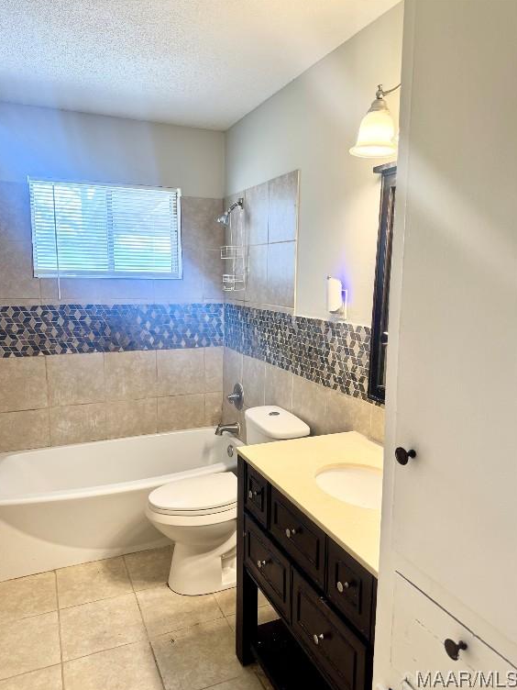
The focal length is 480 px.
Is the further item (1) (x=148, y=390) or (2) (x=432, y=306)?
(1) (x=148, y=390)

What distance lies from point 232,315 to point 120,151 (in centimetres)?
127

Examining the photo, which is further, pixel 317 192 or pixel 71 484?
pixel 71 484

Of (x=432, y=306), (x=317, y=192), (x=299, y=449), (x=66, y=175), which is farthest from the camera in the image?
(x=66, y=175)

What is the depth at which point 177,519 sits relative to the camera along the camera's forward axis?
228 cm

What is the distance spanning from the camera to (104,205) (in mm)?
3111

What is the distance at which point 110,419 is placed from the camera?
128 inches

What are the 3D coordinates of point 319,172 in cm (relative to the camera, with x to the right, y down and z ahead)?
(28, -80, 222)

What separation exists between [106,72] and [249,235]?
3.72 feet

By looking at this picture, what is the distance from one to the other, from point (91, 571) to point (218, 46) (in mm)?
2676

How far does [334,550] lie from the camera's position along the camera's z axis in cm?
128

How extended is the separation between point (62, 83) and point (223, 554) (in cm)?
258

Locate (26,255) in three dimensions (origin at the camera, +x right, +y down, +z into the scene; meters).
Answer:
(-1.41, -0.54, 2.91)

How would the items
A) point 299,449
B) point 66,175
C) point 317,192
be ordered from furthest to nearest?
1. point 66,175
2. point 317,192
3. point 299,449

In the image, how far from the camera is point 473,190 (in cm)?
77

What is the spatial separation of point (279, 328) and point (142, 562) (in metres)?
1.52

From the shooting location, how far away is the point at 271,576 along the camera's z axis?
1.64 meters

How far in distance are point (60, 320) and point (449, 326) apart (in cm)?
271

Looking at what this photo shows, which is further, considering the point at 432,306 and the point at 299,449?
the point at 299,449

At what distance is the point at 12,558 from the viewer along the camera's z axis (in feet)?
8.23

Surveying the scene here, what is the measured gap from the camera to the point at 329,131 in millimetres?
2139

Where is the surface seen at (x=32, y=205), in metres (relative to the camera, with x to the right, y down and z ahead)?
(-1.38, -0.85, 2.92)

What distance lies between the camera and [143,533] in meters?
2.77
